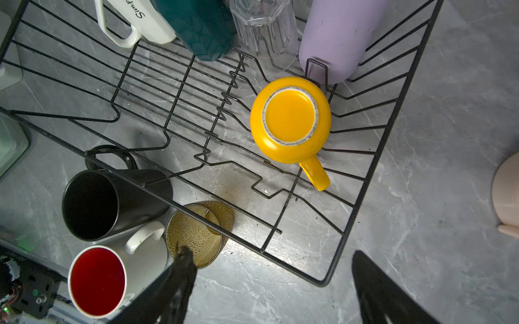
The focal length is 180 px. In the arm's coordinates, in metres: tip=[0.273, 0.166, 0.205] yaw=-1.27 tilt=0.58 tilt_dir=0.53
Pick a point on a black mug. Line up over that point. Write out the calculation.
Black mug: pixel (105, 206)
Going straight down, the gripper lands at: (287, 203)
Offset right in the picture ≈ -0.263 m
Offset up in the picture ≈ 0.000 m
Picture right, in the arm's axes = (cos(yaw), sin(yaw)) = (cos(-1.27), sin(-1.27)) = (0.296, -0.955)
Picture up, in the arm's axes = (-sin(yaw), cos(yaw)) = (0.955, 0.296)
Move = offset right × picture right + offset up × picture up = -0.263 × (0.296, -0.955) + 0.000 × (0.955, 0.296) = (-0.078, 0.251) m
Target = tip + move = (0.273, 0.166) + (-0.078, 0.251) = (0.195, 0.417) m
Length of the move = √((-0.078)² + 0.251²) = 0.263 m
Already lined up (within 0.02 m)? 0.263 ≥ 0.02, so no
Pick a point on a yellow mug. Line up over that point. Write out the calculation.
Yellow mug: pixel (290, 116)
Going straight down, the gripper lands at: (287, 203)
Offset right in the picture ≈ 0.010 m
Offset up in the picture ≈ 0.091 m
Picture right, in the arm's axes = (cos(yaw), sin(yaw)) = (cos(-1.27), sin(-1.27)) = (0.296, -0.955)
Picture up, in the arm's axes = (-sin(yaw), cos(yaw)) = (0.955, 0.296)
Move = offset right × picture right + offset up × picture up = 0.010 × (0.296, -0.955) + 0.091 × (0.955, 0.296) = (0.090, 0.017) m
Target = tip + move = (0.273, 0.166) + (0.090, 0.017) = (0.363, 0.183) m
Length of the move = √(0.090² + 0.017²) = 0.092 m
Already lined up (within 0.02 m)? 0.092 ≥ 0.02, so no
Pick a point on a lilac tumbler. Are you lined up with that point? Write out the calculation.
Lilac tumbler: pixel (343, 22)
Going straight down, the gripper lands at: (287, 203)
Offset right in the picture ≈ 0.059 m
Offset up in the picture ≈ 0.172 m
Picture right, in the arm's axes = (cos(yaw), sin(yaw)) = (cos(-1.27), sin(-1.27)) = (0.296, -0.955)
Picture up, in the arm's axes = (-sin(yaw), cos(yaw)) = (0.955, 0.296)
Move = offset right × picture right + offset up × picture up = 0.059 × (0.296, -0.955) + 0.172 × (0.955, 0.296) = (0.182, -0.005) m
Target = tip + move = (0.273, 0.166) + (0.182, -0.005) = (0.455, 0.161) m
Length of the move = √(0.182² + (-0.005)²) = 0.182 m
Lined up (within 0.02 m)? 0.182 ≥ 0.02, so no
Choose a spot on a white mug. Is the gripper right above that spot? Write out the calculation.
White mug: pixel (116, 268)
Going straight down, the gripper lands at: (287, 203)
Offset right in the picture ≈ -0.259 m
Offset up in the picture ≈ -0.090 m
Picture right, in the arm's axes = (cos(yaw), sin(yaw)) = (cos(-1.27), sin(-1.27)) = (0.296, -0.955)
Picture up, in the arm's axes = (-sin(yaw), cos(yaw)) = (0.955, 0.296)
Move = offset right × picture right + offset up × picture up = -0.259 × (0.296, -0.955) + (-0.090) × (0.955, 0.296) = (-0.163, 0.221) m
Target = tip + move = (0.273, 0.166) + (-0.163, 0.221) = (0.110, 0.387) m
Length of the move = √((-0.163)² + 0.221²) = 0.275 m
Lined up (within 0.02 m)? 0.275 ≥ 0.02, so no
